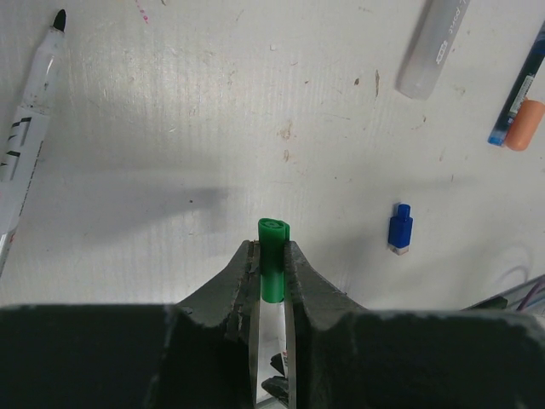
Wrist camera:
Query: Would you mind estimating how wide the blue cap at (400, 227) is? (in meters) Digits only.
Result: 0.017
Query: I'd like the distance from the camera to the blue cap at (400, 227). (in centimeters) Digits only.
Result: 25.0
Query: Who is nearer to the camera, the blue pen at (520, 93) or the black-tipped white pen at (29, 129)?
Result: black-tipped white pen
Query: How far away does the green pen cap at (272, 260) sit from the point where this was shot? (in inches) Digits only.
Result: 5.6
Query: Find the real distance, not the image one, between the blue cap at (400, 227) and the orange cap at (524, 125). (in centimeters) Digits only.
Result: 14.6
